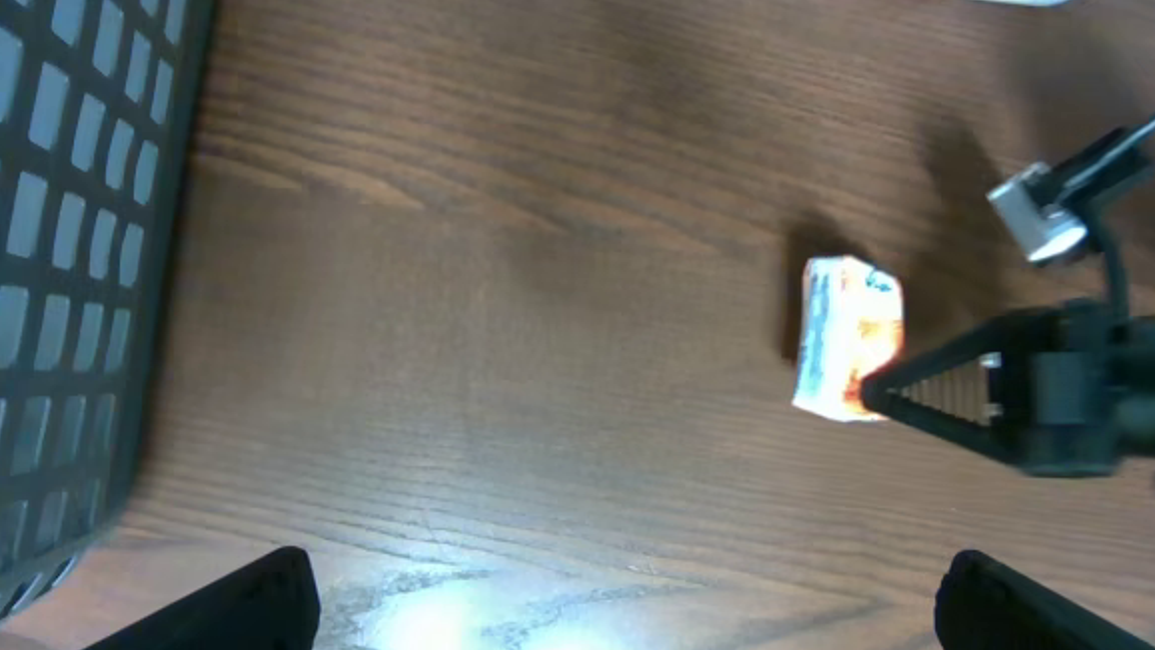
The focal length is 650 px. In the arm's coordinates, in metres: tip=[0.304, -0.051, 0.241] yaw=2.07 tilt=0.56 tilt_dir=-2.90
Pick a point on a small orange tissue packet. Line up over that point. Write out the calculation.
Small orange tissue packet: pixel (850, 337)
Spot straight below the gripper: (548, 460)
Offset right in the picture ≈ 0.145 m
Offset up in the picture ≈ 0.064 m
Picture right, in the arm's axes = (cos(yaw), sin(yaw)) = (cos(2.07), sin(2.07)) = (-0.479, 0.878)
Picture up, in the arm's axes = (-sin(yaw), cos(yaw)) = (-0.878, -0.479)
Move = offset right · picture right + offset up · picture up = 0.145 · (-0.479, 0.878) + 0.064 · (-0.878, -0.479) = (-0.126, 0.097) m
Target = tip + move = (0.304, -0.051) + (-0.126, 0.097) = (0.178, 0.046) m
Distance to move = √((-0.126)² + 0.097²) = 0.159 m
Lined up before moving (within 0.02 m)? 0.159 ≥ 0.02, so no
